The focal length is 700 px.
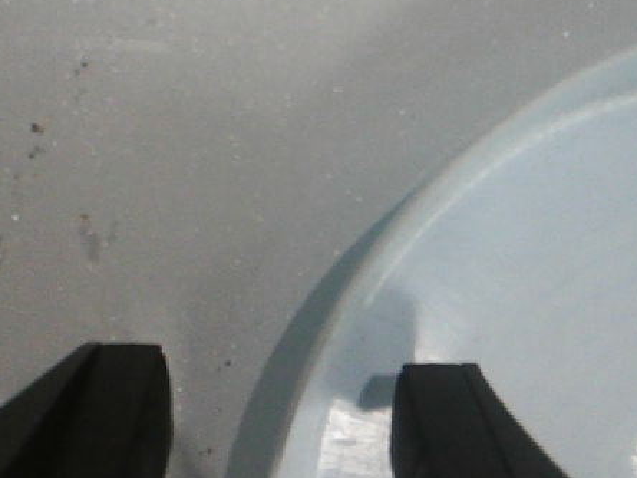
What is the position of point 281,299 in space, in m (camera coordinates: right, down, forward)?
(-0.007, 0.012, 0.134)

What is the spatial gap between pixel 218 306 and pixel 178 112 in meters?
0.04

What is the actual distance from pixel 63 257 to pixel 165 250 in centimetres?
1.8

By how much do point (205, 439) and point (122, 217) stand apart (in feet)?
0.15

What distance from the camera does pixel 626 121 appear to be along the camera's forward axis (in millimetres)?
147

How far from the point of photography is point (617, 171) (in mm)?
149

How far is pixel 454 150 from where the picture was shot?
0.452ft

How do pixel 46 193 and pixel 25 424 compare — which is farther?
pixel 46 193

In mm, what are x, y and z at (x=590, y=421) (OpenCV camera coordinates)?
(60, 41, 160)

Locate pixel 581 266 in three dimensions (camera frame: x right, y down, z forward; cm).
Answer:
(5.5, 0.6, 15.1)

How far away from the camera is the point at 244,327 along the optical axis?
0.13 metres

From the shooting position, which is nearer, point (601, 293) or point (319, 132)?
point (319, 132)

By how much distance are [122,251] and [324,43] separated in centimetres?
5.2

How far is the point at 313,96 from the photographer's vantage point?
0.13 m

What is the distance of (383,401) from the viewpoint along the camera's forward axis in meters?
0.14

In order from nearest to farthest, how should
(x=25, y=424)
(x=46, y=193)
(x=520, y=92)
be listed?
(x=25, y=424) < (x=46, y=193) < (x=520, y=92)

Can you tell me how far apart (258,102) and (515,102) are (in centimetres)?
5.1

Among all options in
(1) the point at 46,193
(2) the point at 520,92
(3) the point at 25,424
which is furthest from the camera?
(2) the point at 520,92

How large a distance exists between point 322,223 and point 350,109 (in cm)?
2.2

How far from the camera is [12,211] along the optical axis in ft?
0.39

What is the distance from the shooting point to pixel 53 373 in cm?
10.1

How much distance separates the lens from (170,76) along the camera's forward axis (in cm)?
12.1

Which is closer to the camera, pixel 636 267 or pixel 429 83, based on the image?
pixel 429 83
